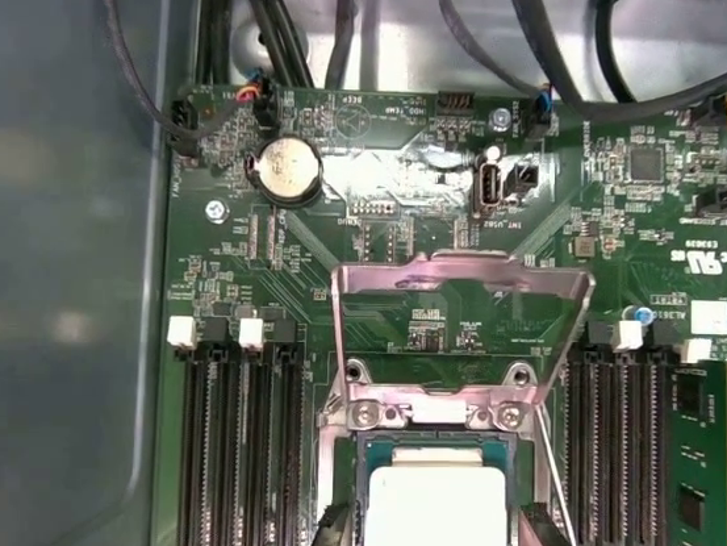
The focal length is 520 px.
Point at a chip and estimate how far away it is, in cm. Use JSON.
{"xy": [646, 161], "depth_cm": 18.2}
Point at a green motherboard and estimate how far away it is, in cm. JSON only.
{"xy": [689, 221], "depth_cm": 18.2}
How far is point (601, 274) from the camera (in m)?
0.179
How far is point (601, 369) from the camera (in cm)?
17.2
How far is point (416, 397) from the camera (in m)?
0.168
